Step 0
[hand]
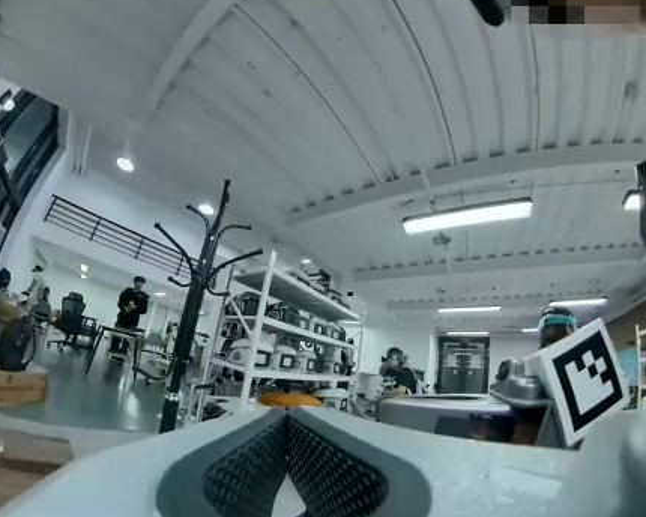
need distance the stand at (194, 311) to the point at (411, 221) They're about 2.12 meters apart.
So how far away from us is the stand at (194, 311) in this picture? Roughly 0.66 meters from the viewpoint.
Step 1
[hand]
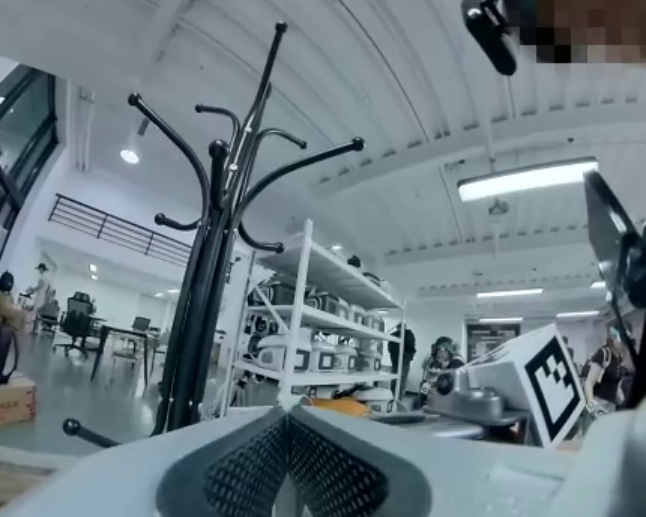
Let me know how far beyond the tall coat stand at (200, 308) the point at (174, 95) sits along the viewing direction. 1.18 meters.
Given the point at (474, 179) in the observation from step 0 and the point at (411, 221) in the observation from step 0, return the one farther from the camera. The point at (411, 221) in the observation from step 0 is the farther one.
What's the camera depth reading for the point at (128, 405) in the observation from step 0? It's 1.57 meters away.
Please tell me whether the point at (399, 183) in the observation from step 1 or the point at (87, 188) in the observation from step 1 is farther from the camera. Probably the point at (87, 188) in the observation from step 1.
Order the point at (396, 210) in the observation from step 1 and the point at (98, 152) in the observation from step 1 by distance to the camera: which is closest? Looks like the point at (396, 210) in the observation from step 1.
